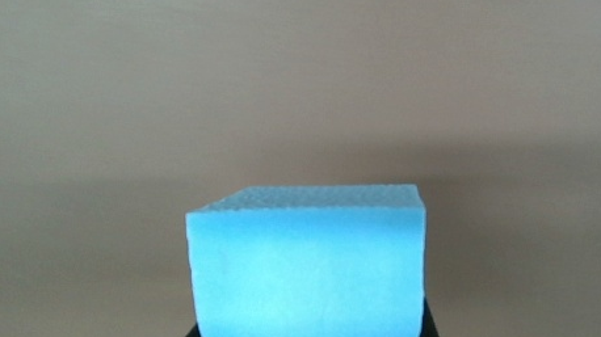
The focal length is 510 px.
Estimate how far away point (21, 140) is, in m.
0.31
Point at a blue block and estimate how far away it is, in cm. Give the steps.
Pixel: (309, 272)
Edge pixels: (197, 316), (421, 316)
Size in the image = 421 - 197 = 224 px
True size ≈ 5.4 cm
Depth = focal length × true size / size in the image = 510 × 5.4 / 224 = 12.3 cm
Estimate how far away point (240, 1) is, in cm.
30.9
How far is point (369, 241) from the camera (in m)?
0.12
